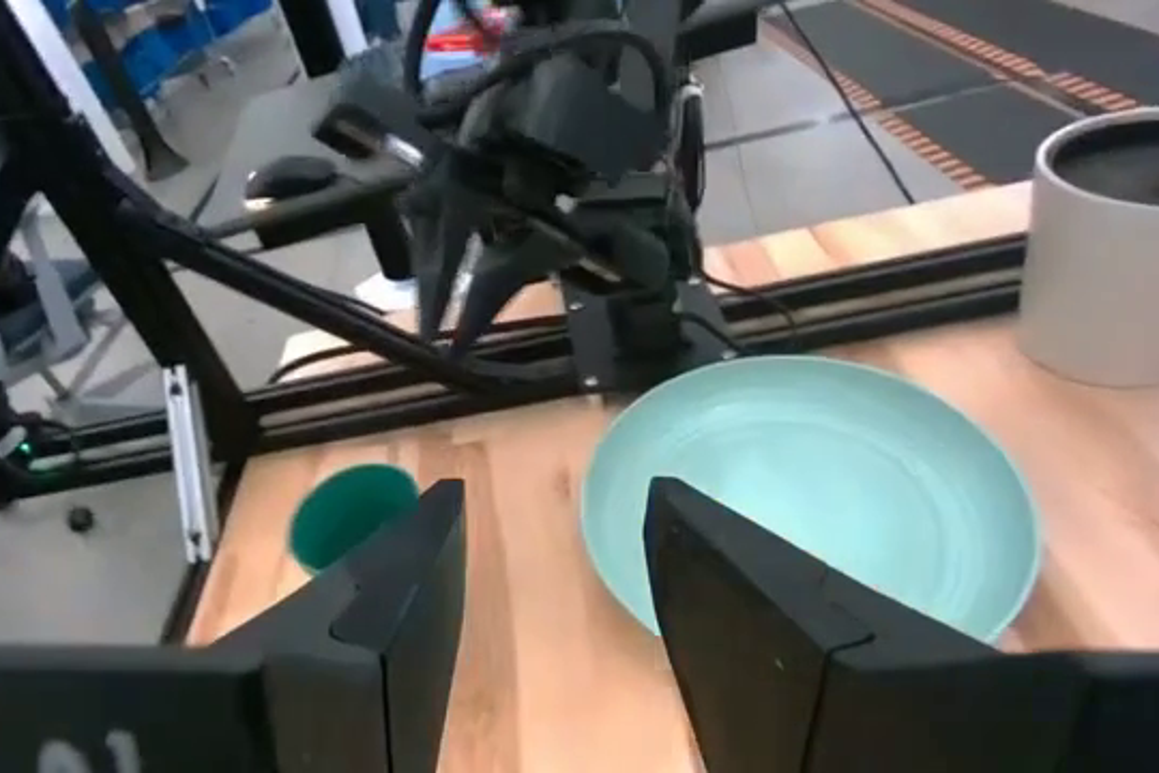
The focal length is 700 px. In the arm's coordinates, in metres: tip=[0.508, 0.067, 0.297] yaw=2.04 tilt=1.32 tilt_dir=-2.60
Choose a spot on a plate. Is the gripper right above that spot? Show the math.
Plate: pixel (827, 494)
Going straight down, the gripper lands: below the picture
Error right in the picture ≈ 0.135 m
Error up in the picture ≈ 0.243 m
Picture right, in the arm's axes = (cos(yaw), sin(yaw)) = (cos(2.04), sin(2.04)) = (-0.452, 0.892)
Picture up, in the arm's axes = (-sin(yaw), cos(yaw)) = (-0.892, -0.452)
Move = error right * picture right + error up * picture up = 0.135 * (-0.452, 0.892) + 0.243 * (-0.892, -0.452) = (-0.278, 0.011) m
Goal = tip + move = (0.508, 0.067) + (-0.278, 0.011) = (0.230, 0.078) m
Distance to move = sqrt((-0.278)^2 + 0.011^2) = 0.278 m
Lined up (within 0.02 m)? 0.278 >= 0.02, so no
